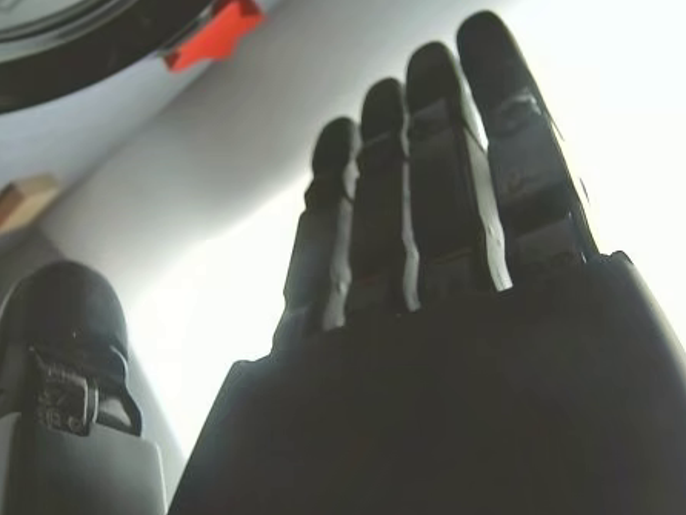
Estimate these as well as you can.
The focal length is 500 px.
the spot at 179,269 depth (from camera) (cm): 42.8
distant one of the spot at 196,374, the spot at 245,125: spot at 196,374
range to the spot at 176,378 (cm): 47.3
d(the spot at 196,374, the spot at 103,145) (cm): 21.7
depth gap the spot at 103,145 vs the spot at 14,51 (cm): 16.6
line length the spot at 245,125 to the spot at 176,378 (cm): 25.1
